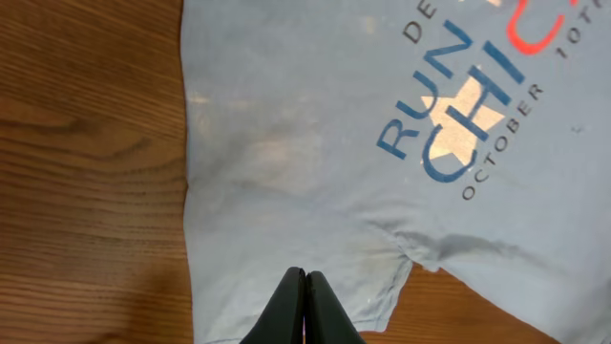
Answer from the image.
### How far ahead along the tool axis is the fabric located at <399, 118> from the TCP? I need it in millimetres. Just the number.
170

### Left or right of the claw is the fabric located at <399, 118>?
right

